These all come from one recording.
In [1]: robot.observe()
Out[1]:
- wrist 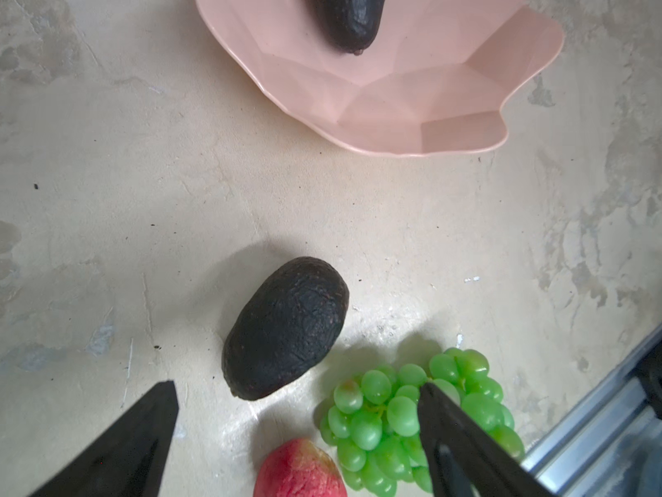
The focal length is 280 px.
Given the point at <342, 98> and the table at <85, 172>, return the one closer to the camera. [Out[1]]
The table at <85, 172>.
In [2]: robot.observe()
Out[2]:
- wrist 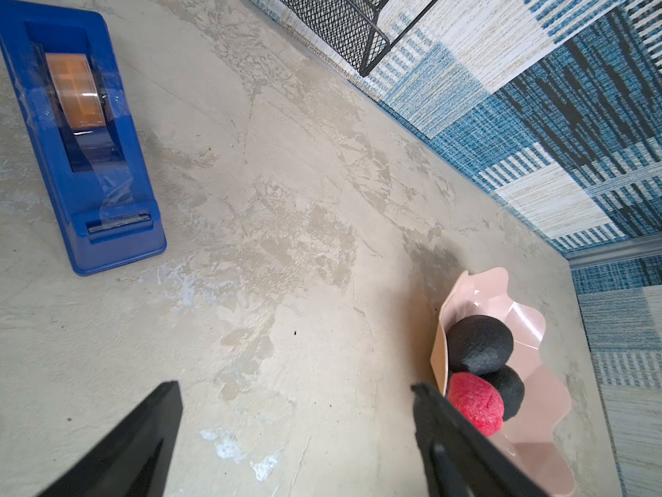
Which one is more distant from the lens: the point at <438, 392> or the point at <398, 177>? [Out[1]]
The point at <398, 177>.
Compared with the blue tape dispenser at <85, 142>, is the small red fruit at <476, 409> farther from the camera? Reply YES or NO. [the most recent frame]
YES.
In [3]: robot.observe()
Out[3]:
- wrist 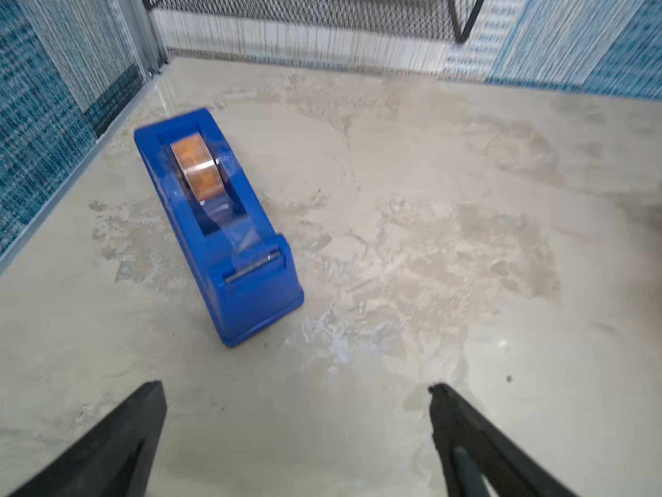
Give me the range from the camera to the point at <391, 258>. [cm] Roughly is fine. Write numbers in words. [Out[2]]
Thirty-eight centimetres.
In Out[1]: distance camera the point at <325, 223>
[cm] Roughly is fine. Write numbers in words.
Twenty-two centimetres.
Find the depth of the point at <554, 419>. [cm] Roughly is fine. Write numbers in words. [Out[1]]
Twenty-eight centimetres.
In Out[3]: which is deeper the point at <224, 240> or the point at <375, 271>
The point at <375, 271>.
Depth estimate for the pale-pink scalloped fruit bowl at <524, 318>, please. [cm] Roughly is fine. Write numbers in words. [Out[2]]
Forty-three centimetres.
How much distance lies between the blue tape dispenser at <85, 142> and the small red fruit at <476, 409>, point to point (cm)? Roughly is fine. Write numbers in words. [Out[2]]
Thirty-nine centimetres.
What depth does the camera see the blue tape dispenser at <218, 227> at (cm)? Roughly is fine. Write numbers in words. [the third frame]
Seventeen centimetres.
